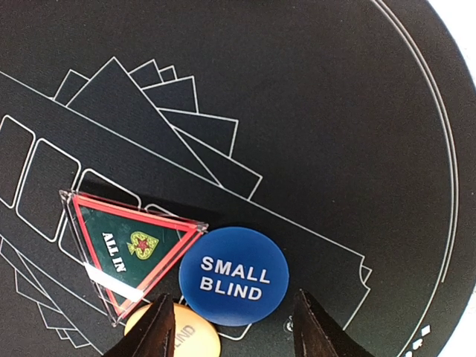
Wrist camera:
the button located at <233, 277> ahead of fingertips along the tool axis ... 14 millimeters
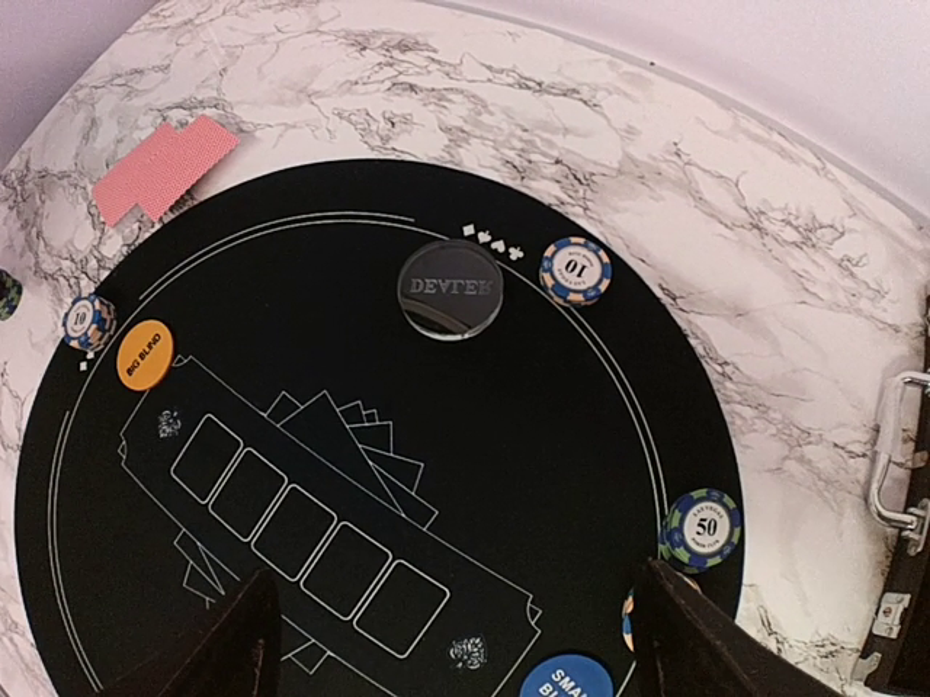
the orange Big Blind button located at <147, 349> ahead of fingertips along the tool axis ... 200 millimeters
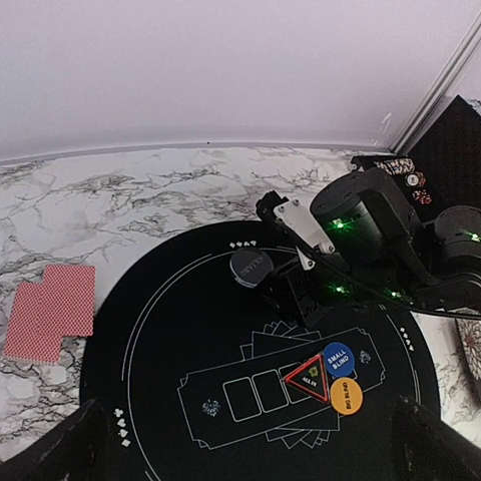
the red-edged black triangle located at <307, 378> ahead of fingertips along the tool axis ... 222 millimeters
